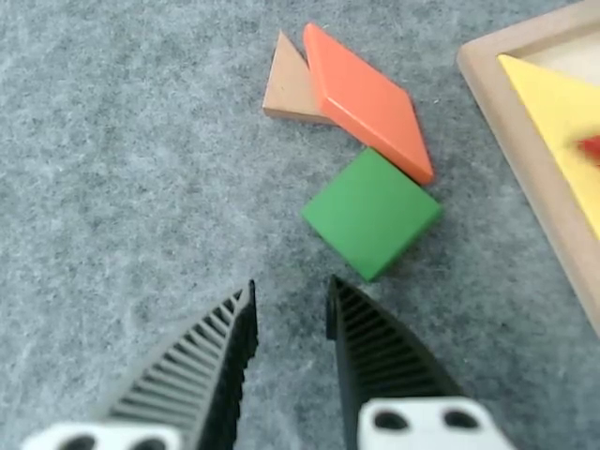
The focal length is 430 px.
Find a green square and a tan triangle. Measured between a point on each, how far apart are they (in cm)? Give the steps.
Green square: pixel (372, 214), depth ≈ 13.6 cm
Tan triangle: pixel (286, 84), depth ≈ 15.7 cm
Offset across the image ≈ 5.5 cm
Depth offset = 15.7 - 13.6 = 2.1 cm
Distance = sqrt(offset across the image^2 + depth offset^2) = sqrt(5.5^2 + 2.1^2) = 5.9 cm
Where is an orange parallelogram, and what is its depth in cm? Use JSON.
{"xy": [366, 102], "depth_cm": 14.7}
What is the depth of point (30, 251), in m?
0.162
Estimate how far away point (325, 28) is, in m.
0.165
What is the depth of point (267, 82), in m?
0.167
